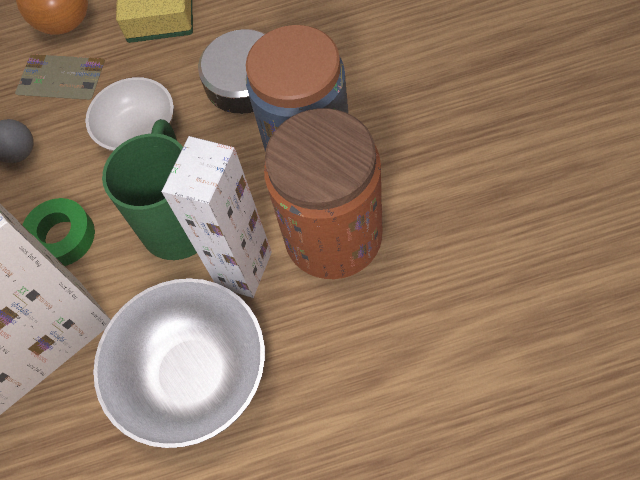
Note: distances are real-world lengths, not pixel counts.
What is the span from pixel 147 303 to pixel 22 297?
4.33 inches

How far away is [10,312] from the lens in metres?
0.511

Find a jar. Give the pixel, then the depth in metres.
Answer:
(326,191), 0.499 metres

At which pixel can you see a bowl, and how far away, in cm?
(127, 111), 71.6 cm

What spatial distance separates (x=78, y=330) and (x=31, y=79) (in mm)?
312

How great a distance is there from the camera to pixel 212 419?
56.4cm

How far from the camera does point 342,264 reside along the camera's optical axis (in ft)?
1.929

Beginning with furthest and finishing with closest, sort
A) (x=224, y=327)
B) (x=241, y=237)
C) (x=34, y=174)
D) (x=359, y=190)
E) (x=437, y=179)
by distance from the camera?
(x=34, y=174), (x=437, y=179), (x=224, y=327), (x=241, y=237), (x=359, y=190)

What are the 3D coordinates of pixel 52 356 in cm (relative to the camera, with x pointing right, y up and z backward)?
(-22.2, -9.7, -58.8)

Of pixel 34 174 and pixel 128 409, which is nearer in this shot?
pixel 128 409

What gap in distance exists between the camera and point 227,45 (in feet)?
2.304

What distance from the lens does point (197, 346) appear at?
1.968 ft

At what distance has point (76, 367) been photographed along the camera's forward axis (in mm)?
606

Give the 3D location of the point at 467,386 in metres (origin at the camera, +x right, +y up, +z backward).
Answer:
(0.119, -0.118, -0.569)

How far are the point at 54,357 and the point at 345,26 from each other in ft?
1.430

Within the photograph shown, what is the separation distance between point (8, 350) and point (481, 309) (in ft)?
1.243

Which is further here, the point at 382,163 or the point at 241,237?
the point at 382,163

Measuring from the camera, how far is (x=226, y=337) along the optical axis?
0.599 metres

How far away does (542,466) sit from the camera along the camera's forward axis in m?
0.537
